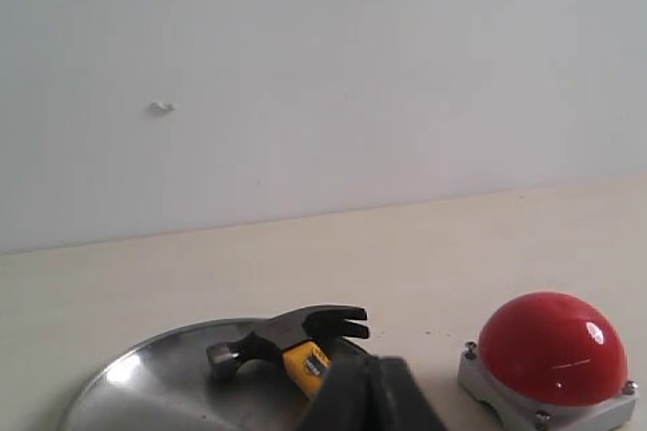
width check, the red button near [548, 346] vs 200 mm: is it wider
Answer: Nope
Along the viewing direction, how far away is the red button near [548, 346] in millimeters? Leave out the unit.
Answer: 388
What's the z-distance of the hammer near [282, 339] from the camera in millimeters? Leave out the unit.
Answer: 441
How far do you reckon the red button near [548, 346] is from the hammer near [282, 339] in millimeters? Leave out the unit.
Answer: 172
